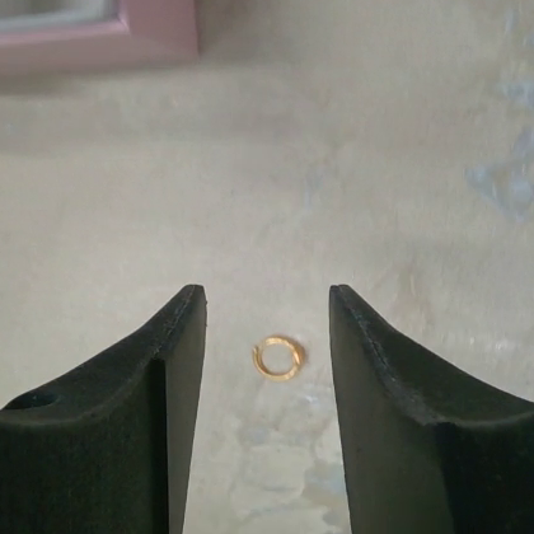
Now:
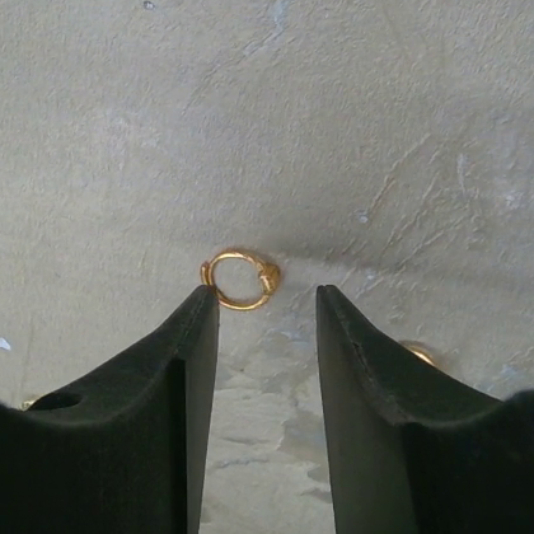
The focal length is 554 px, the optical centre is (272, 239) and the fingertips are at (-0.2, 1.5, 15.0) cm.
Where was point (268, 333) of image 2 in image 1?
[296, 397]
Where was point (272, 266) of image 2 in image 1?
[299, 347]
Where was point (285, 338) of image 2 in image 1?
[307, 402]
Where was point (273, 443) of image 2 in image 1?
[297, 490]
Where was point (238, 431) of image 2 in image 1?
[272, 481]
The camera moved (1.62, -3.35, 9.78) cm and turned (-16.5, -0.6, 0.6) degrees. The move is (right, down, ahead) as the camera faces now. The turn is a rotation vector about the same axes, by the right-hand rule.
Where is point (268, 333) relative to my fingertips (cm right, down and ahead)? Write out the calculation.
In image 1: (296, 397)
Lens distortion: small
Corrected for the turn = (296, 397) rotated by (16.5, 0.6, -0.6) degrees = (302, 233)
Disparity in y = 233 - 333 = -100 px
Pixels from centre = 233 - 239 = -6 px
Depth = (focal length * move down - pixels from centre * move ahead) / disparity = (554 * (-3.35) - (-6) * 9.78) / (-100) = (-1855.9 - (-58.68)) / (-100) = -1797.22 / (-100) = 18.0 cm
Right of the camera = (x - centre x) * depth / focal length = (268 - 272) * 18.0 / 554 = -0.1 cm
Down from the camera = (y - centre y) * depth / focal length = (333 - 239) * 18.0 / 554 = 3.1 cm
Offset = (right, down, depth) - fingertips = (-0.1, 3.1, 18.0) - (-0.2, 1.5, 15.0) = (0.1, 1.6, 3.0) cm
If I closed now, would that point be between the fingertips? no
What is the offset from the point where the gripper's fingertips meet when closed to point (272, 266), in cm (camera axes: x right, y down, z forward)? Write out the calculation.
In image 1: (299, 347)
Lens distortion: small
Corrected for the turn = (299, 347) rotated by (16.5, 0.6, -0.6) degrees = (305, 186)
Disparity in y = 186 - 266 = -80 px
Pixels from centre = 186 - 239 = -53 px
Depth = (focal length * move down - pixels from centre * move ahead) / disparity = (554 * (-3.35) - (-53) * 9.78) / (-80) = (-1855.9 - (-518.34)) / (-80) = -1337.56 / (-80) = 16.7 cm
Right of the camera = (x - centre x) * depth / focal length = (272 - 272) * 16.7 / 554 = 0.0 cm
Down from the camera = (y - centre y) * depth / focal length = (266 - 239) * 16.7 / 554 = 0.8 cm
Offset = (right, down, depth) - fingertips = (0.0, 0.8, 16.7) - (-0.2, 1.5, 15.0) = (0.2, -0.7, 1.7) cm
If I closed now, would that point be between the fingertips? no
